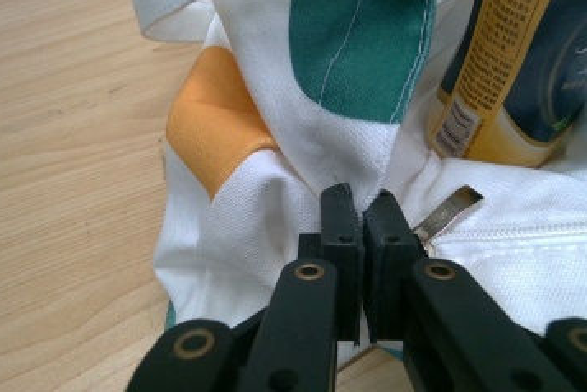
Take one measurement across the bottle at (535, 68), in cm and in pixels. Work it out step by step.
Physical span ~ 5.1 cm
Opposite edges: (469, 24), (583, 100)
Apparent span = sqrt((583 - 469)**2 + (100 - 24)**2) = 137 px
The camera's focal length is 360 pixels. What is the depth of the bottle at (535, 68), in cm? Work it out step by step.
Depth = focal length * physical span / apparent span = 360 * 5.1 / 137 = 13.4 cm
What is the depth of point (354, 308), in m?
0.081
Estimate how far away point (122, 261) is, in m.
0.168
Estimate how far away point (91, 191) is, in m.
0.189
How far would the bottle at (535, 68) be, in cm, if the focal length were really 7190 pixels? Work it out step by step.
Depth = focal length * physical span / apparent span = 7190 * 5.1 / 137 = 267.7 cm
